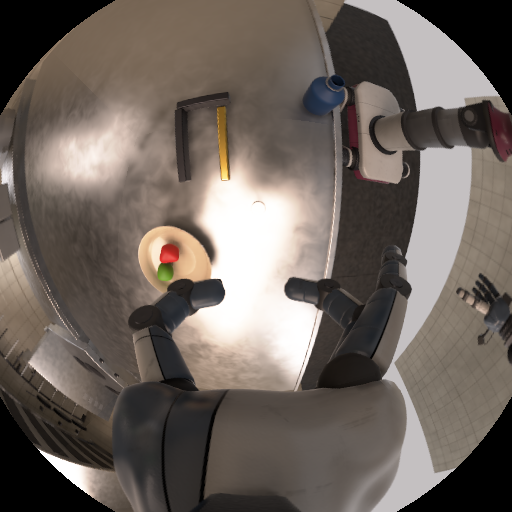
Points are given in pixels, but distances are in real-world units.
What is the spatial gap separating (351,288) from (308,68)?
1754 mm

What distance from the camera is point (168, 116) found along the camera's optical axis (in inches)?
11.69

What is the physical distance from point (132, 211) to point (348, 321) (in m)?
0.541

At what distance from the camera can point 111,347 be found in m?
0.777

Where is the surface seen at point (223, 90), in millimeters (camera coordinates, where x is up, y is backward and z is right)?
(383, -274, -75)

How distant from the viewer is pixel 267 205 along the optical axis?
1.322 feet

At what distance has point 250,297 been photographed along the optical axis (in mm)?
525

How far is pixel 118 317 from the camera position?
61.4cm

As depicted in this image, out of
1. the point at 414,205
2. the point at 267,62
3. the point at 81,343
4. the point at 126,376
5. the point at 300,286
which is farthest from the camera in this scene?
the point at 126,376

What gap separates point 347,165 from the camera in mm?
673

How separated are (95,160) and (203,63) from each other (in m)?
0.420

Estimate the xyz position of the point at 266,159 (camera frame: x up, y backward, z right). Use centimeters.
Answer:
(21.7, -35.5, 2.4)

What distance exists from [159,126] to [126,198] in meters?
0.219

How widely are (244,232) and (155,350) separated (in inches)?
15.23

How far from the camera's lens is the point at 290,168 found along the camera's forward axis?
14.27 inches

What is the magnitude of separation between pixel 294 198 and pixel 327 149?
0.149 m

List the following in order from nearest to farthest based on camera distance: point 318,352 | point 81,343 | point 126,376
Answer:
point 81,343 → point 126,376 → point 318,352

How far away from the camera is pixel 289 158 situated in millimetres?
352

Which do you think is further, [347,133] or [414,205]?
[414,205]

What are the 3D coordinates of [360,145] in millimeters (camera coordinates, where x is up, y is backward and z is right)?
(492, -578, 466)

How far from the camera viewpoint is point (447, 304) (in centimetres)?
149.0

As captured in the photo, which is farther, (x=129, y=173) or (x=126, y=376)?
(x=126, y=376)

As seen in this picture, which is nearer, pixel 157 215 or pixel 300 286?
pixel 300 286
